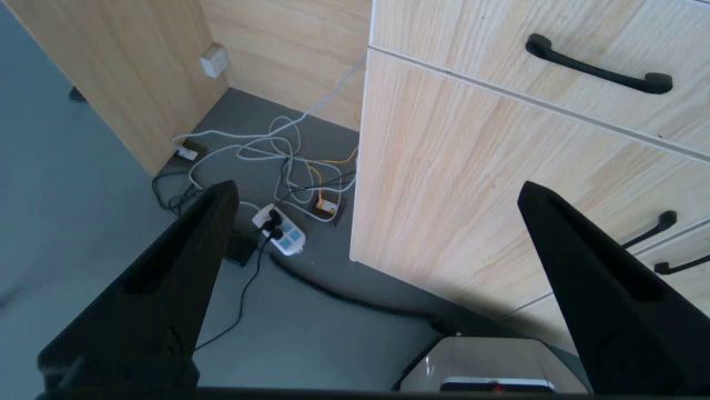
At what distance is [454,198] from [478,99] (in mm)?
205

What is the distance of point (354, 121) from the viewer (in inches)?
46.36

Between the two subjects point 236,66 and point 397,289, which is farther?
point 236,66

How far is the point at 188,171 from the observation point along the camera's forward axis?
1.129 meters

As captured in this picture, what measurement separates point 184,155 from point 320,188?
429mm

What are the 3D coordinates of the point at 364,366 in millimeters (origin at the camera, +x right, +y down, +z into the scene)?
(18, 404, 923)

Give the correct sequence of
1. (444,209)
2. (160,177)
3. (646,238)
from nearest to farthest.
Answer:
(646,238) < (444,209) < (160,177)

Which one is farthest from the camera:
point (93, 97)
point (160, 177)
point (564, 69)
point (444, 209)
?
point (160, 177)

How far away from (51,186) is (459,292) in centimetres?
119.5

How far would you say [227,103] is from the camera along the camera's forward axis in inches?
48.62

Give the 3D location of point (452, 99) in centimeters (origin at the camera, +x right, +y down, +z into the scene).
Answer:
(11.2, -12.2, 43.8)

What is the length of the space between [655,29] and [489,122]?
0.168 metres

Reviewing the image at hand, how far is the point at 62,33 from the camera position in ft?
2.520

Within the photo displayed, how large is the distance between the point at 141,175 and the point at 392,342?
0.879 m

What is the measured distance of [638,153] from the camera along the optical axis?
404 mm

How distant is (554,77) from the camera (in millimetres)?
369

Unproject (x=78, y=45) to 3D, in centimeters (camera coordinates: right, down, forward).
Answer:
(-60.3, -34.1, 80.1)

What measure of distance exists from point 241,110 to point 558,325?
1089 mm

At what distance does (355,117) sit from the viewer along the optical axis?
3.805ft

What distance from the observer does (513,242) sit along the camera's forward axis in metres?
0.634

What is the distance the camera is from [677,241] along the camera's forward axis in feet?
1.599

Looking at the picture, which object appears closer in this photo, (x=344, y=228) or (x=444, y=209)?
(x=444, y=209)

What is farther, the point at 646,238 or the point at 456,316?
the point at 456,316
